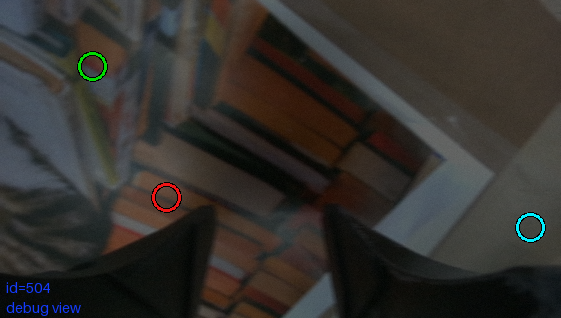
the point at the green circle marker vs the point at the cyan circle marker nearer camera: point at the green circle marker
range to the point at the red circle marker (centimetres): 14.8
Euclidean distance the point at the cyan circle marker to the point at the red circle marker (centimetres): 23.5
